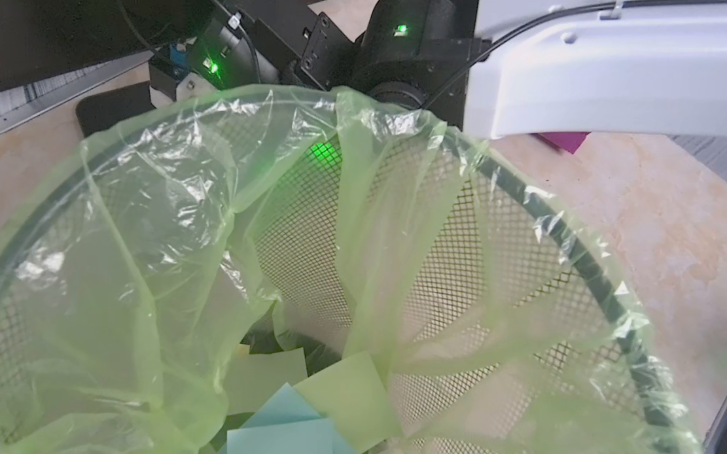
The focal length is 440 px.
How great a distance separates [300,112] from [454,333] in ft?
0.440

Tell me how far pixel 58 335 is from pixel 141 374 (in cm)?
4.0

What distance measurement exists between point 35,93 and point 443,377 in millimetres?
477

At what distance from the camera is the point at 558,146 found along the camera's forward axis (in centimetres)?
60.4

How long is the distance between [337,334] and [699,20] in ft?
0.828

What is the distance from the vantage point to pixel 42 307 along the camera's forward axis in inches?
5.24

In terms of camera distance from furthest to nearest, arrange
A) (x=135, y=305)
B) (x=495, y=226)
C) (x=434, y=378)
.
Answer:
(x=434, y=378), (x=495, y=226), (x=135, y=305)

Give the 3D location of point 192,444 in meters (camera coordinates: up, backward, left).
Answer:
(-0.086, -0.173, 0.072)

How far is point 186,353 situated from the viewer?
21.0 cm

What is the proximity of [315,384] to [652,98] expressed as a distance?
0.231 metres

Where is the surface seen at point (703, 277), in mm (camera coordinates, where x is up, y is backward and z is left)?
(-54, -585, -381)

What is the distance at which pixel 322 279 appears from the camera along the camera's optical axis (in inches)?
10.79

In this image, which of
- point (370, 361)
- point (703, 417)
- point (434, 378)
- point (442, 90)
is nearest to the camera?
point (442, 90)

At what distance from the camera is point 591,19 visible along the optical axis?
0.707 ft

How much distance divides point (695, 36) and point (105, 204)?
25.0cm

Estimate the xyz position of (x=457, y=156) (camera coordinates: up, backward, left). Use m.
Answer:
(0.027, -0.192, -0.036)

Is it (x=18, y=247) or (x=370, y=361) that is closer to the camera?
(x=18, y=247)

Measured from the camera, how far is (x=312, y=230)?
237 mm

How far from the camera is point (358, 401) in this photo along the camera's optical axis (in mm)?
298

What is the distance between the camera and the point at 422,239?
0.217 meters

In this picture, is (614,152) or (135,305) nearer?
(135,305)

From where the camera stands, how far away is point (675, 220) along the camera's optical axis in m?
0.614

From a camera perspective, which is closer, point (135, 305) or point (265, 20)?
point (135, 305)
